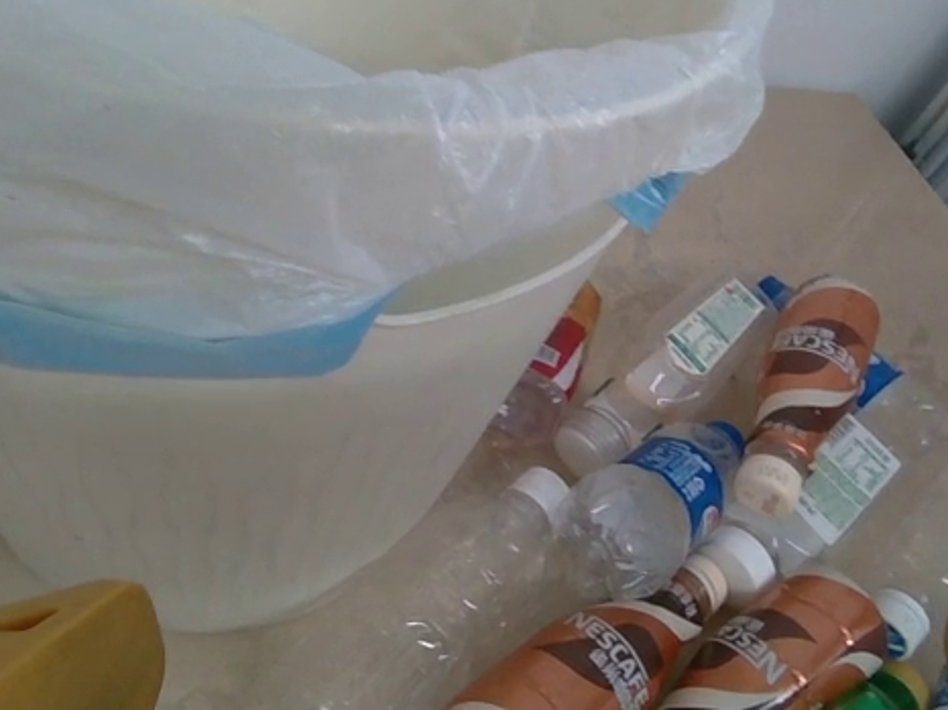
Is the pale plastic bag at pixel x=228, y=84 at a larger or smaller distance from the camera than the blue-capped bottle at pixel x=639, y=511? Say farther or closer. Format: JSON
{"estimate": "closer"}
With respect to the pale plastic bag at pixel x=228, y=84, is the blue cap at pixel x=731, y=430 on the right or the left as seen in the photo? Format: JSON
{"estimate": "right"}
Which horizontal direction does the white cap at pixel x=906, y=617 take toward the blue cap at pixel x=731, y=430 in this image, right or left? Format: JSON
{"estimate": "left"}
